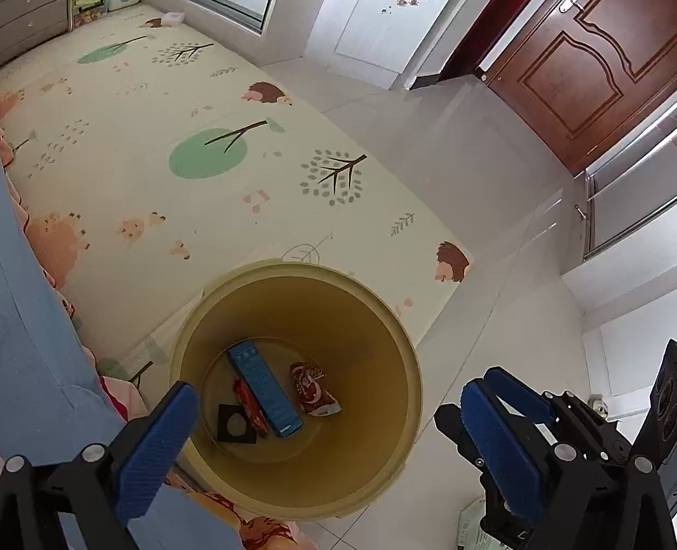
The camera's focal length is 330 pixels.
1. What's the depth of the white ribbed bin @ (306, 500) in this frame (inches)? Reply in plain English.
This image doesn't seem to have a white ribbed bin in it.
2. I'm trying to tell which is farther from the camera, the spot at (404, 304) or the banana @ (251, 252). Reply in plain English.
This photo doesn't show any banana.
